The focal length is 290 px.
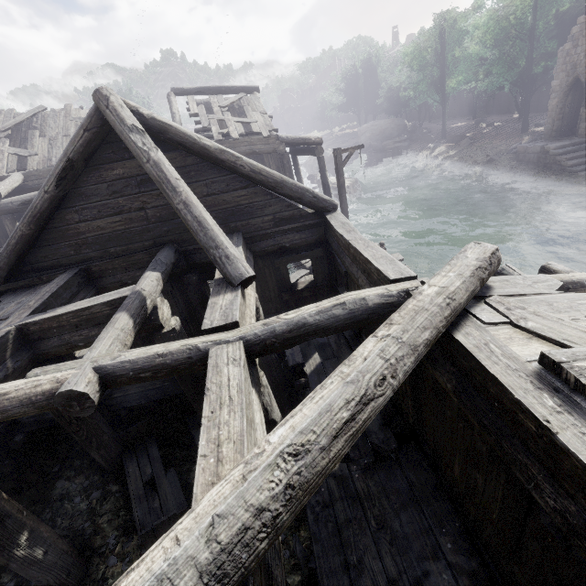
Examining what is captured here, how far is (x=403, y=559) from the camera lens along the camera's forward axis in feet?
12.3

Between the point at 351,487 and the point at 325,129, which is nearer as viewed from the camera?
the point at 351,487

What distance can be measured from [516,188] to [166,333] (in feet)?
82.8

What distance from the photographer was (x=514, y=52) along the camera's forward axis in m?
25.7

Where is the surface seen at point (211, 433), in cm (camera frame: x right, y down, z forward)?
(-67, 116, 242)

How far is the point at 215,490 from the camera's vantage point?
168 centimetres

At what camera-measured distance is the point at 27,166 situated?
43.6ft

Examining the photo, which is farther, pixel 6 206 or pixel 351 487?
pixel 6 206

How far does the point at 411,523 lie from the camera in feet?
13.5

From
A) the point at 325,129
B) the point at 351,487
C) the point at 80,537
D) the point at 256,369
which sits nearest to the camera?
the point at 256,369

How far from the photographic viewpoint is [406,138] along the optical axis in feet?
131

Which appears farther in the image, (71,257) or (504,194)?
(504,194)

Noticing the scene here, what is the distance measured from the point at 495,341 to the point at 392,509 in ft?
10.3

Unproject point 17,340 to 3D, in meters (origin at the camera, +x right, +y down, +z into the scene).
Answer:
(-4.68, 0.80, 4.98)

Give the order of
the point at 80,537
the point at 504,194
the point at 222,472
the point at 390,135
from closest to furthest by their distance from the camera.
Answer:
the point at 222,472 → the point at 80,537 → the point at 504,194 → the point at 390,135

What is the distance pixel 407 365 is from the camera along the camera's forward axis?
7.64 ft

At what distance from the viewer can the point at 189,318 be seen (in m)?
8.46

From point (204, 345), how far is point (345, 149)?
12704 millimetres

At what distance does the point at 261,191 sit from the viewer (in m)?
6.99

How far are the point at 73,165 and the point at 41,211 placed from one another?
1.27m

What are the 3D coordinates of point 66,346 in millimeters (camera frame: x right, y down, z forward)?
(-4048, 957, 5234)

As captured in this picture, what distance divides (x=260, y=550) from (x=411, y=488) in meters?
3.90

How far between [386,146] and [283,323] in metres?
44.7
